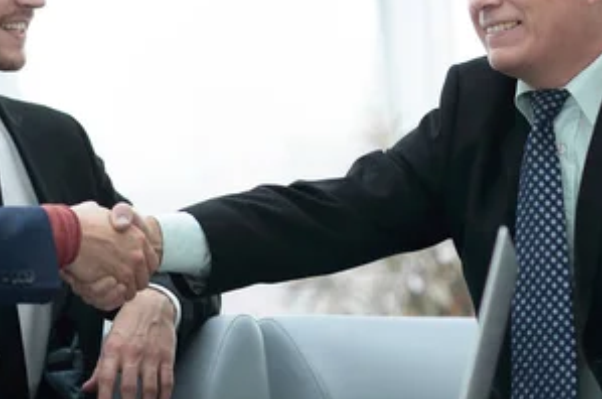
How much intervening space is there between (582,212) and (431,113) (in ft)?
1.40

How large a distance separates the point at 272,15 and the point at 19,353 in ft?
13.5

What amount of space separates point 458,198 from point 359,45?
432cm

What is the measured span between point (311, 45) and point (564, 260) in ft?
14.1

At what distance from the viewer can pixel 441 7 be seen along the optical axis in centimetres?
792

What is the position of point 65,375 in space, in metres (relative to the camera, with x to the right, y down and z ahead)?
(-0.40, 0.30, 3.20)

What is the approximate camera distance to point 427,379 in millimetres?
3557

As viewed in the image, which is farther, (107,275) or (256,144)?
(256,144)

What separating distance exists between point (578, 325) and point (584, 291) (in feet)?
0.19

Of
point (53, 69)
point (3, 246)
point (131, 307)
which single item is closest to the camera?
point (3, 246)

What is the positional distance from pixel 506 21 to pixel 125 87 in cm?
328

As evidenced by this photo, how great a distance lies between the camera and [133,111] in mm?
6409

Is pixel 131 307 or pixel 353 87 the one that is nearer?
pixel 131 307

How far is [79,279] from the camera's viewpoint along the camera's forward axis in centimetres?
286

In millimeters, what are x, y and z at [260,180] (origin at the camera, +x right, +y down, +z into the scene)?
(-152, -72, 7024)

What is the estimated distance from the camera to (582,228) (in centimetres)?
310

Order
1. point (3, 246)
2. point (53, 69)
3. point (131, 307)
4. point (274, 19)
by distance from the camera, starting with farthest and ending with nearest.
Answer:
point (274, 19) > point (53, 69) > point (131, 307) > point (3, 246)

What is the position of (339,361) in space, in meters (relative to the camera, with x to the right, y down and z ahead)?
(0.07, 0.30, 3.42)

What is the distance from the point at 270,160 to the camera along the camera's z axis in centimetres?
703

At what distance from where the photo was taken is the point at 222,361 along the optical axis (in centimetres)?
324

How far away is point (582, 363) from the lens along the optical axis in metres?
3.10

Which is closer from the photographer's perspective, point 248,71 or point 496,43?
point 496,43

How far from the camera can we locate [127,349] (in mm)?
3086
